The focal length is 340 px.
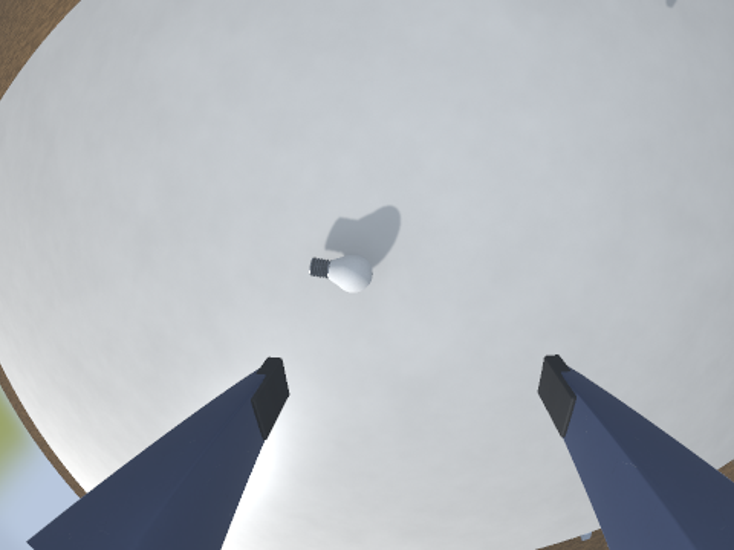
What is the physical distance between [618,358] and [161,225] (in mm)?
435

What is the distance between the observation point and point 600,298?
0.771ft

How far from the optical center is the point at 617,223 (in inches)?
8.42

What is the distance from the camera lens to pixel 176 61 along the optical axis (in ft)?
0.713

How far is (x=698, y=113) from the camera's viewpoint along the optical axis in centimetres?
16.8

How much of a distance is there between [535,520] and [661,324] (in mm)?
316

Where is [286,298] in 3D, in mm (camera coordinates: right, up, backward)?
(-65, -19, -269)

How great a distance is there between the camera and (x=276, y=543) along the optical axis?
1.380 ft

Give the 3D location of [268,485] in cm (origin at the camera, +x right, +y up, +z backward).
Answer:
(-13.1, -25.9, -35.9)

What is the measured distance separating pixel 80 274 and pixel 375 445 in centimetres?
38.0

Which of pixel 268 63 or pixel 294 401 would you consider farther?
pixel 294 401

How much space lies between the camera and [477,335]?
0.259 metres

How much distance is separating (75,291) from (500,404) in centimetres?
48.6

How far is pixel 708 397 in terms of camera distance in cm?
25.1

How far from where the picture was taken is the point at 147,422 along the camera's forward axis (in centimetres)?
35.8

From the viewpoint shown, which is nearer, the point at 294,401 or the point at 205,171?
the point at 205,171

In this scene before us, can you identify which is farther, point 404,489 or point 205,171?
point 404,489

